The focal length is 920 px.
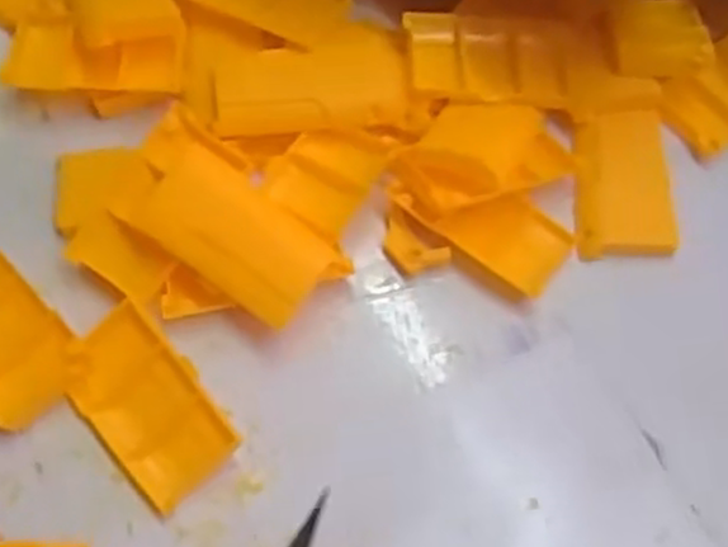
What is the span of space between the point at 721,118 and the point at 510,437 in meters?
0.157

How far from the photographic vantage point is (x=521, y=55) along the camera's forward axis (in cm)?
35.5

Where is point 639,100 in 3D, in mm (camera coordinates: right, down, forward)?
(107, -67, 357)

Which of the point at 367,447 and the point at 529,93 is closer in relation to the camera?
the point at 367,447

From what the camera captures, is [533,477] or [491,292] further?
[491,292]

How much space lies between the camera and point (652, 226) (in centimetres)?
33.6

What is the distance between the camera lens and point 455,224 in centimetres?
33.6

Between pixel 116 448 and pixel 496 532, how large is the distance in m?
0.125

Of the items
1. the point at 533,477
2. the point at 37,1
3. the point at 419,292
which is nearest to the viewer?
the point at 533,477

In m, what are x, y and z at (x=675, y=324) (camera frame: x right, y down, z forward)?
(0.111, 0.018, 0.325)

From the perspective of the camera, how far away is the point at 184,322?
0.321 m

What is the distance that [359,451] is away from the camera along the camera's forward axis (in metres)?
0.303

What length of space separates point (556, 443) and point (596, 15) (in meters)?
0.176

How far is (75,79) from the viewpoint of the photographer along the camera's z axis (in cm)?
36.1

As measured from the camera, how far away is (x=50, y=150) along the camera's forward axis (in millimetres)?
356

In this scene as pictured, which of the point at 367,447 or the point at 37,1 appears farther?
the point at 37,1

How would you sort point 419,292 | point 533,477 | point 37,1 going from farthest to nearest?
point 37,1 → point 419,292 → point 533,477

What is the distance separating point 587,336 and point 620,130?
0.085 metres

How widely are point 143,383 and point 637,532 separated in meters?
0.167

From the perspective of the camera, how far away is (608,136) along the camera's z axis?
0.352m

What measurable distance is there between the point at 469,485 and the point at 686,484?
0.235ft

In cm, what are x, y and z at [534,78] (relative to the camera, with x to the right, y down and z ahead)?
(6.5, -7.4, 35.2)

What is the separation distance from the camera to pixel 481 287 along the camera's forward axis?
0.331 meters
